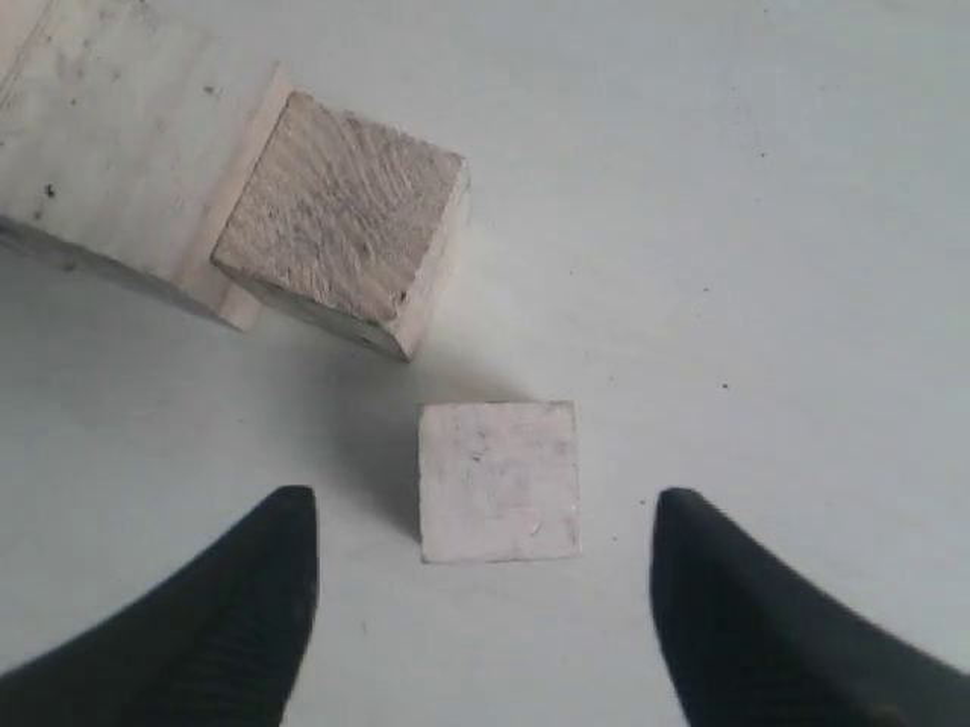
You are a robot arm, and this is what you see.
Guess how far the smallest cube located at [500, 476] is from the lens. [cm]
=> 18.0 centimetres
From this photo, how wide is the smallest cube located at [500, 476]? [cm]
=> 3.8 centimetres
